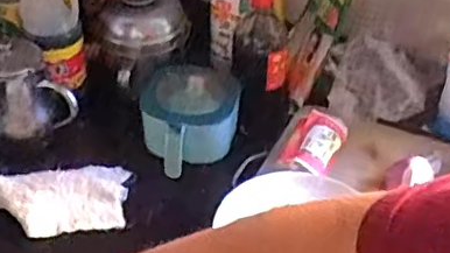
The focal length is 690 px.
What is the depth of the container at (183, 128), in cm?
93.9
